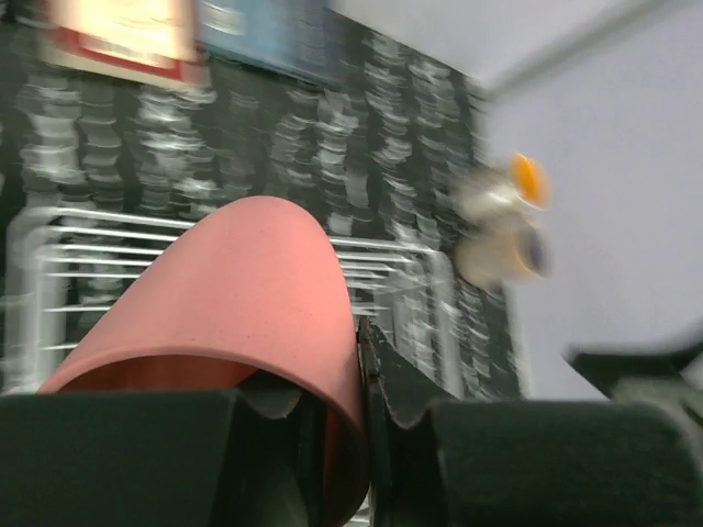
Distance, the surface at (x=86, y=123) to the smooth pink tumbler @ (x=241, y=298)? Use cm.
Roughly 41 cm
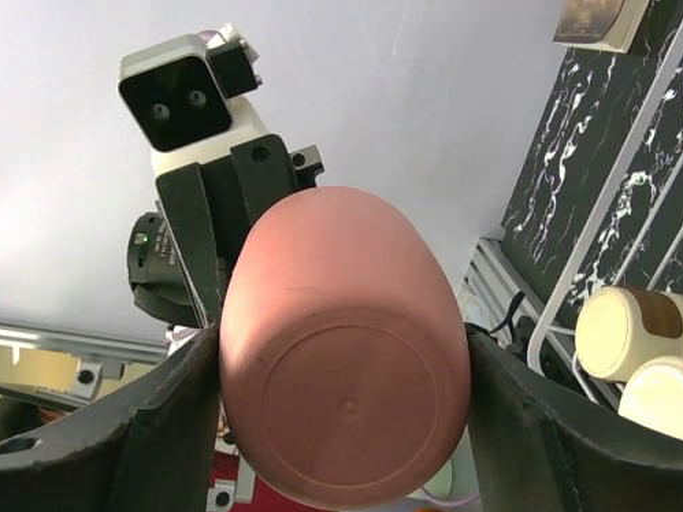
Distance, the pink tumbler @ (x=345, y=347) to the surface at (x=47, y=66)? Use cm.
Roughly 75 cm
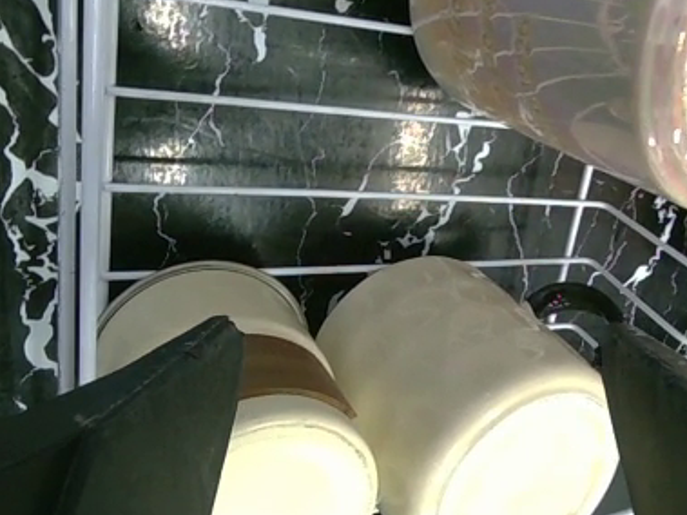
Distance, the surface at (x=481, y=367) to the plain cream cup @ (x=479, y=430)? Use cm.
Roughly 2 cm
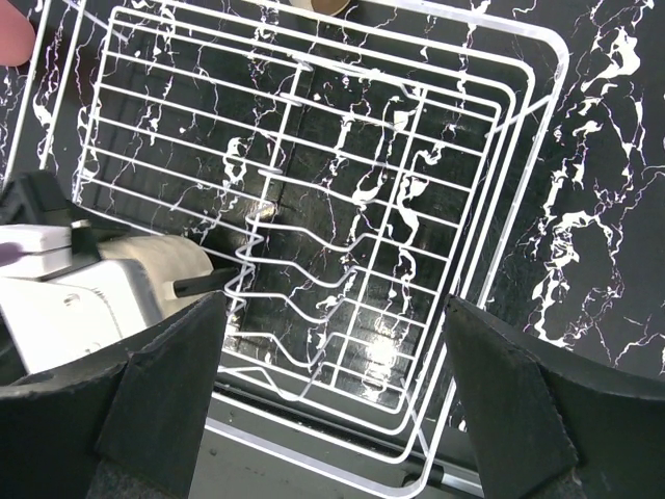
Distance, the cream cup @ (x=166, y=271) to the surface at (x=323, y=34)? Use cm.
Roughly 25 cm
